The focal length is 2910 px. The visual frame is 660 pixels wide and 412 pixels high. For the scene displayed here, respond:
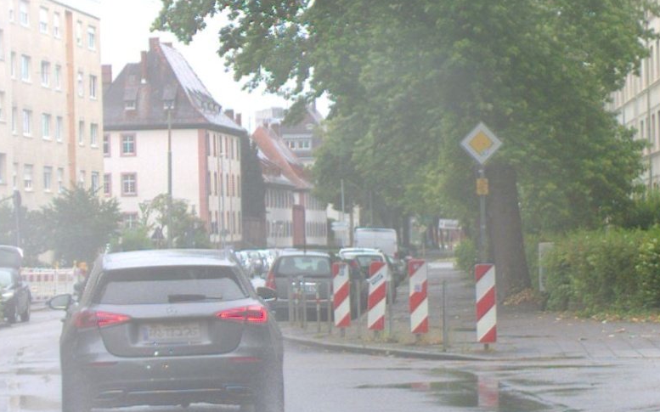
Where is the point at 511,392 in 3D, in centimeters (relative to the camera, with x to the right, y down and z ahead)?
(234, 239, 3749)

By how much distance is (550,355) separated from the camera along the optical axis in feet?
120

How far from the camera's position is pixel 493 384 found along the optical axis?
37368mm

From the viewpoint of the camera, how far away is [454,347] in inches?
1583

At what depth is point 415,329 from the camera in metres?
43.0

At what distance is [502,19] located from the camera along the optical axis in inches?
2460

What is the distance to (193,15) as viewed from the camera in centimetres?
6790

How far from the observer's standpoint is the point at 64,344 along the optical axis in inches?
872

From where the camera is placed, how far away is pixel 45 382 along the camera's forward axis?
22.1 meters

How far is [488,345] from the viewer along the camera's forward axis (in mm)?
37411
